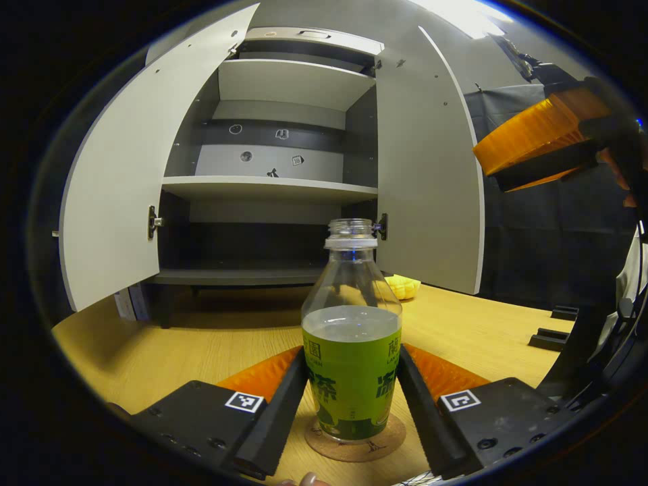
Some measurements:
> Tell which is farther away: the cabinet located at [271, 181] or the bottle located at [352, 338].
In terms of distance to the camera, between the cabinet located at [271, 181] and the bottle located at [352, 338] the larger belongs to the cabinet.
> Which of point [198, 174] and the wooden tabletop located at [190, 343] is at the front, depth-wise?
Between point [198, 174] and the wooden tabletop located at [190, 343], the one that comes first in depth is the wooden tabletop located at [190, 343].
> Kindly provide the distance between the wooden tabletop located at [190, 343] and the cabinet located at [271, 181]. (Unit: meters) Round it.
Taking depth into account, the wooden tabletop located at [190, 343] and the cabinet located at [271, 181] are 0.38 m apart.
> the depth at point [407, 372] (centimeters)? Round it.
Along the camera's viewing axis, point [407, 372] is 10 cm out.
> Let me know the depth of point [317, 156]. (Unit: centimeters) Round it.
Along the camera's viewing axis, point [317, 156] is 69 cm out.
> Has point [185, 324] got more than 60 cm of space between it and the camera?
no
